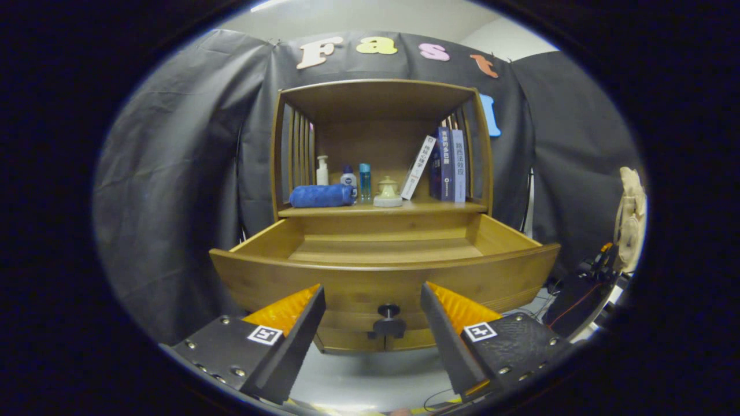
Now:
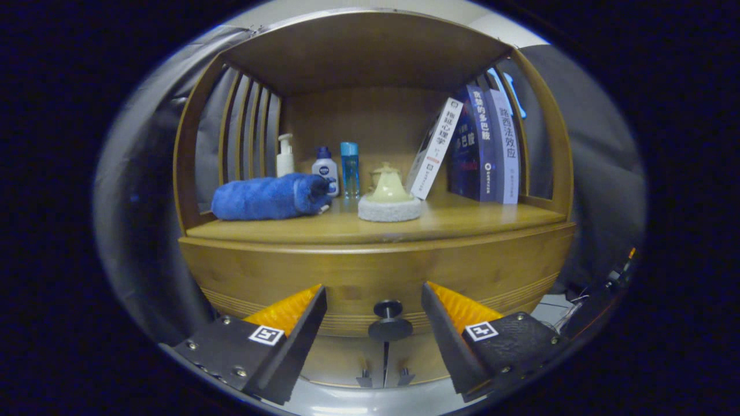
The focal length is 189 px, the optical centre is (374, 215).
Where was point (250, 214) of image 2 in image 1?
[318, 204]
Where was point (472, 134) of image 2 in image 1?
[438, 160]
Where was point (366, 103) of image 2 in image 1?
[375, 133]
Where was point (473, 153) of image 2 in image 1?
[439, 172]
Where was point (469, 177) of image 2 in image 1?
[437, 186]
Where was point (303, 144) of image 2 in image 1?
[331, 161]
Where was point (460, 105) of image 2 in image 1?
[434, 140]
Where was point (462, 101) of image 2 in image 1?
[435, 137]
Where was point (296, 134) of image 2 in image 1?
[327, 154]
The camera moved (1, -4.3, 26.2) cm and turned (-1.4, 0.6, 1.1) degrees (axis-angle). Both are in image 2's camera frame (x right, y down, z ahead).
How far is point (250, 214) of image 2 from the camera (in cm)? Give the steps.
Same point in image 1: (318, 204)
Lens distortion: too large to triangulate
Estimated depth ≈ 21.2 cm
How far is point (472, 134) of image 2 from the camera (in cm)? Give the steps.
Same point in image 1: (438, 160)
Lens distortion: too large to triangulate
Estimated depth ≈ 29.8 cm
